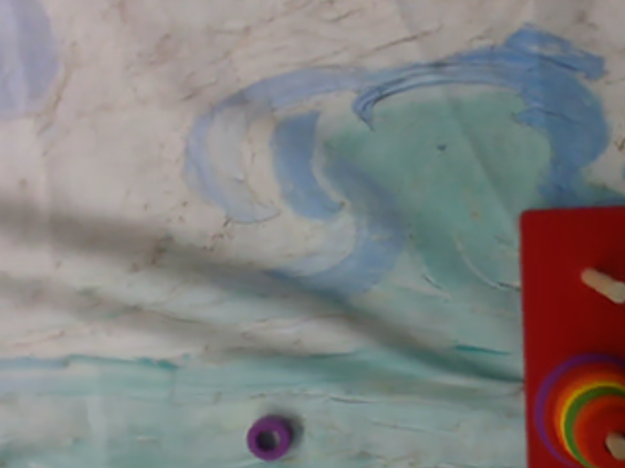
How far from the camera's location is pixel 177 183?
401mm

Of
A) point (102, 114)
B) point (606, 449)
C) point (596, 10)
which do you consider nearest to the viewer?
point (606, 449)

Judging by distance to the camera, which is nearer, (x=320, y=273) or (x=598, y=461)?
(x=598, y=461)

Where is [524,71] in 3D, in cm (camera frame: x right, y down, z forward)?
(9.1, -7.0, 37.6)

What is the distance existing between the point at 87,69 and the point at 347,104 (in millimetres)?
114

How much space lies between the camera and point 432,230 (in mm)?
386

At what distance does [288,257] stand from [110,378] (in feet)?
0.321

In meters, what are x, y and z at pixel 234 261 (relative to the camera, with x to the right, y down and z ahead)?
(-0.034, 0.012, 0.400)

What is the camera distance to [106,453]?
1.363ft

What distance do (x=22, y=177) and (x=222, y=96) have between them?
0.312 ft

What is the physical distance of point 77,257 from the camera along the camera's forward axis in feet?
1.343

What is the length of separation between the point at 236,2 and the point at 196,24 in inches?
0.76

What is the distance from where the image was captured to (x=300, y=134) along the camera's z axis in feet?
1.282

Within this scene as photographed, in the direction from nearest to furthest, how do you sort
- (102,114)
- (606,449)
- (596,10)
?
(606,449)
(596,10)
(102,114)

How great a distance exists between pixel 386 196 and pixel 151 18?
12.6 centimetres

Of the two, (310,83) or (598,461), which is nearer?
(598,461)

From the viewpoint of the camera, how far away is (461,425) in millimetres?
391

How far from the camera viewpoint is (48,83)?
1.332 feet

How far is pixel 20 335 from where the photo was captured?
41.6cm

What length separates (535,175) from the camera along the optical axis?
378 millimetres

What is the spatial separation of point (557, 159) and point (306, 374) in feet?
0.482

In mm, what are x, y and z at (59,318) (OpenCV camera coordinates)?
(-111, 38, 413)

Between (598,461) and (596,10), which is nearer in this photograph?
(598,461)
